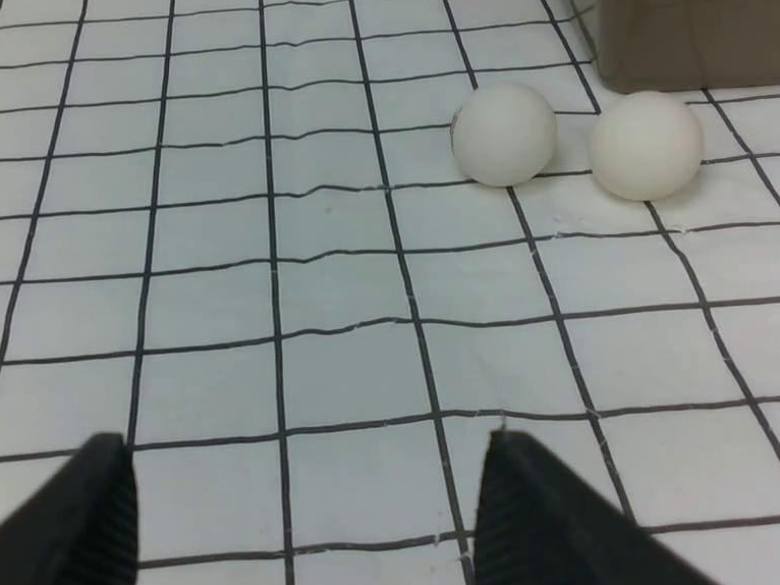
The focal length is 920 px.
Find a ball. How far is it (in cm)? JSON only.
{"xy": [502, 126], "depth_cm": 34.1}
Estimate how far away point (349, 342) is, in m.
0.308
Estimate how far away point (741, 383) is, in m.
0.285
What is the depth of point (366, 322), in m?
0.315
